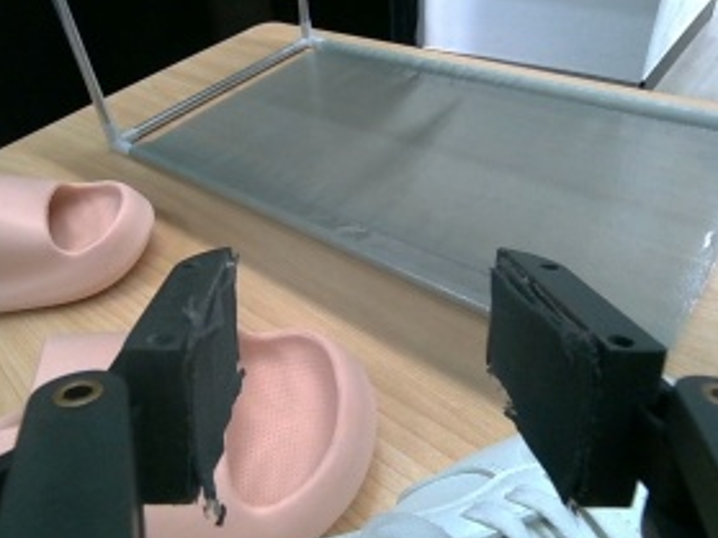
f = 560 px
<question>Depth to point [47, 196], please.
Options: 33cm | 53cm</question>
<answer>33cm</answer>
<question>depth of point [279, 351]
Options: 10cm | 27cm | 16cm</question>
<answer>27cm</answer>
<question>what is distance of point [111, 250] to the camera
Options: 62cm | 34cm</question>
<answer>34cm</answer>
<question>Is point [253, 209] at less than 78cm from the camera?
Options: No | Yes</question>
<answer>Yes</answer>
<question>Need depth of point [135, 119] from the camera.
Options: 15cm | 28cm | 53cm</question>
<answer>53cm</answer>
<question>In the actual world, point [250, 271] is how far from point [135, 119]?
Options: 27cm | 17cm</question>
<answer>27cm</answer>
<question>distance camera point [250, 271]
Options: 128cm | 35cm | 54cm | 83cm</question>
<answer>35cm</answer>
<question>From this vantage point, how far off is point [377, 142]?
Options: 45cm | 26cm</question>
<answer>45cm</answer>
